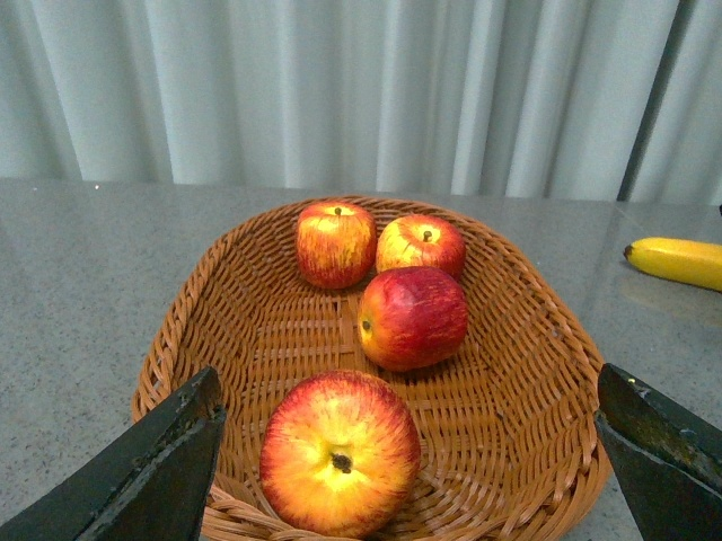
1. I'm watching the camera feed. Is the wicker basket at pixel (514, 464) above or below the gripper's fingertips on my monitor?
below
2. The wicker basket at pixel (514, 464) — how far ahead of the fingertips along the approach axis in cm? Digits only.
7.7
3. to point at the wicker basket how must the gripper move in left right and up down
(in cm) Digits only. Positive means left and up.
(-7.3, -13.4)
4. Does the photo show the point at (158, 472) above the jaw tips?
no
